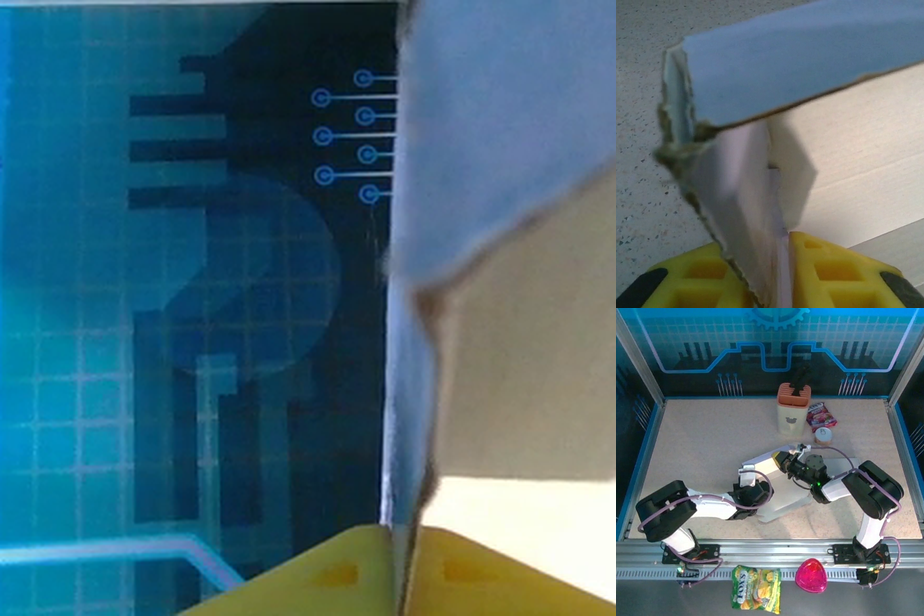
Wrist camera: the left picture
I need to know if the spot at pixel column 158, row 164 is closer than 0.4 m to the camera. No.
Looking at this photo, what's the depth of the spot at pixel column 136, row 154, in metres? Tell me briefly. Estimated at 0.738 m.
Measure how far the spot at pixel column 136, row 154 and the spot at pixel column 89, row 564 are from each other. I need it in metres. Tell me briefly. The distance is about 0.347 m.
Tell me how far into the scene the spot at pixel column 283, row 129 sits, measured from the camera. I need it in metres. Tell me briefly. It's roughly 0.742 m from the lens.
What's the z-distance of the spot at pixel column 189, row 336 from the camera, in metres? Tell me briefly. Maybe 0.714 m.
Report the depth value at the spot at pixel column 302, row 289. I need it in metres. Tell me briefly. It's 0.720 m away.
